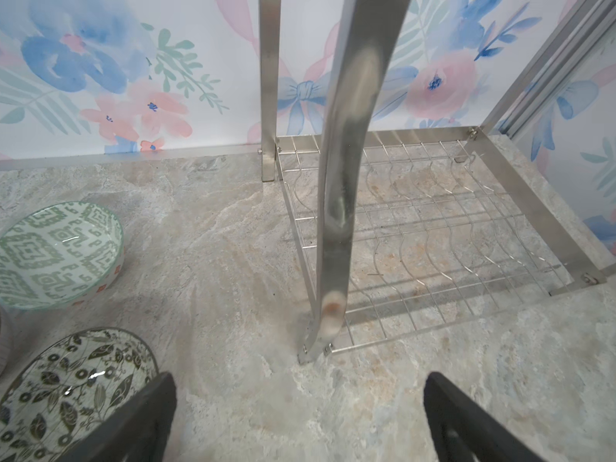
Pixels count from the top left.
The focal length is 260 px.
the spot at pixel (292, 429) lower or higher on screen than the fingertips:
lower
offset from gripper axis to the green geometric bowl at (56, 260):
left 11 inches, down 3 inches
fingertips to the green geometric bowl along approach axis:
8 inches
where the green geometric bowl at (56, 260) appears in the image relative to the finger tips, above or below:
above
